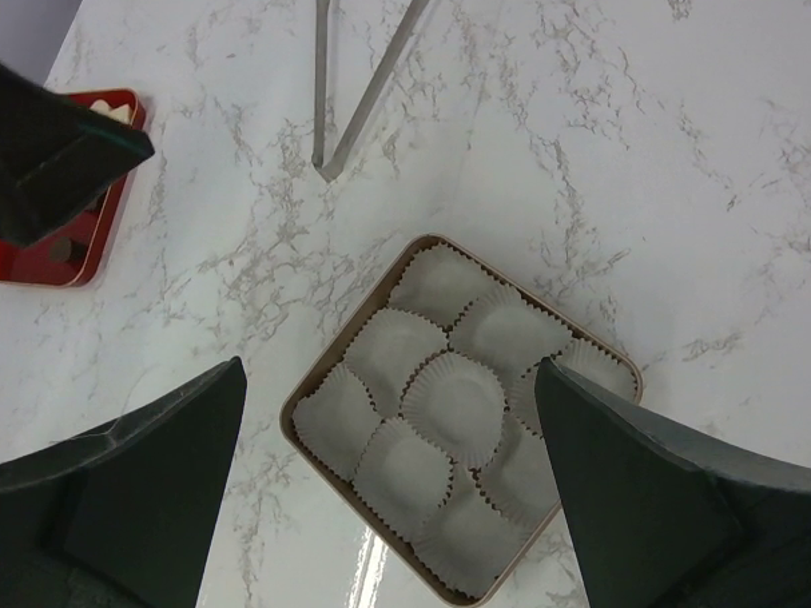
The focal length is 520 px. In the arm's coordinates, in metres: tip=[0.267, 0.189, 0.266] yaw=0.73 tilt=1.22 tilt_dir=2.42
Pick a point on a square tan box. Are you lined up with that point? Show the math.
Square tan box: at (377, 299)
Spot straight below the gripper: (499, 436)
Error right in the image: about -0.081 m
Error up in the image: about 0.102 m
Image right, in the arm's axes = (cos(yaw), sin(yaw)) = (cos(0.73), sin(0.73)) = (0.745, 0.667)
Image up, in the arm's axes = (-sin(yaw), cos(yaw)) = (-0.667, 0.745)
Move = error right * image right + error up * image up = -0.081 * (0.745, 0.667) + 0.102 * (-0.667, 0.745) = (-0.128, 0.022) m
Target = tip + move = (0.267, 0.189) + (-0.128, 0.022) = (0.139, 0.211) m
Distance to move = sqrt((-0.128)^2 + 0.022^2) = 0.130 m
Lined up (within 0.02 m)? 0.130 >= 0.02, so no
